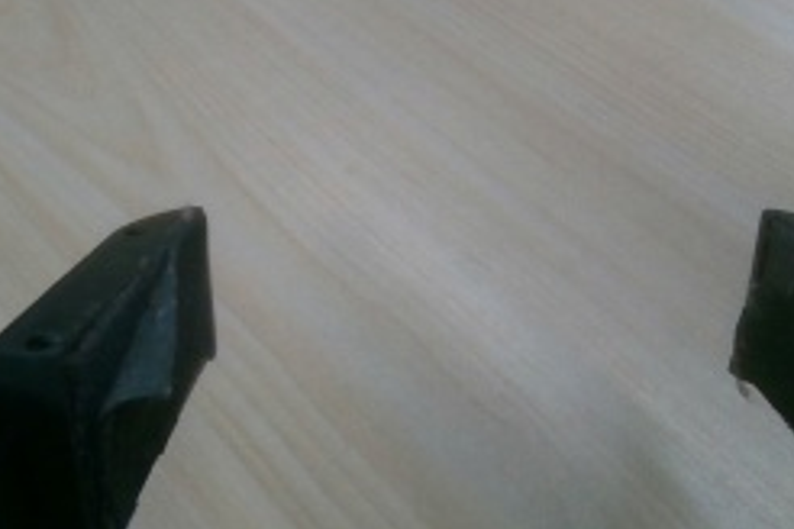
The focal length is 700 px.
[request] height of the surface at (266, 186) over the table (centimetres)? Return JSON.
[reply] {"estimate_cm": 0.0}
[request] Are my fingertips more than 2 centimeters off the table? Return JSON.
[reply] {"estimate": true}
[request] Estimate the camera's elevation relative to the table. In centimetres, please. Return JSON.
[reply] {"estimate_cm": 13.8}
